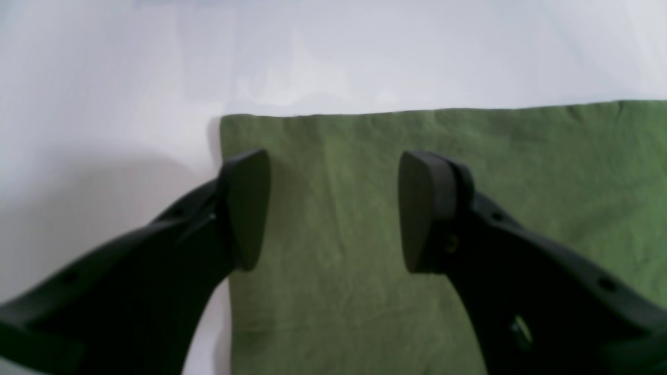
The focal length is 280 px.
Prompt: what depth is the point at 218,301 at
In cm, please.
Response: about 14.3 cm

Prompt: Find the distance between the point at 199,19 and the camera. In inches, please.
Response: about 6.7 in

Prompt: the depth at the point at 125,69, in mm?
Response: about 161 mm

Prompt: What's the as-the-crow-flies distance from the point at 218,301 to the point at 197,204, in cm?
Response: about 8.5 cm

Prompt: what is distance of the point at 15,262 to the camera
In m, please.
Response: about 0.138 m

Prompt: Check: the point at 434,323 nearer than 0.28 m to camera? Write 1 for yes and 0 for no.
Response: 1

